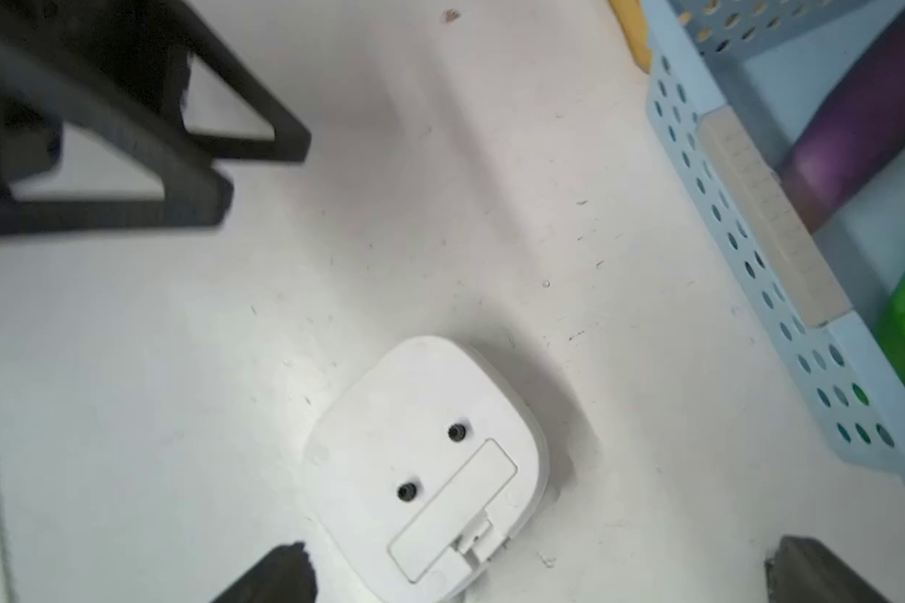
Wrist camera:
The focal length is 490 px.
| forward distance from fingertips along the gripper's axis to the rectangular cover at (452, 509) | 7 centimeters |
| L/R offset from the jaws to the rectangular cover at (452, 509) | left by 2 centimeters |
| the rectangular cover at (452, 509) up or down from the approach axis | down |
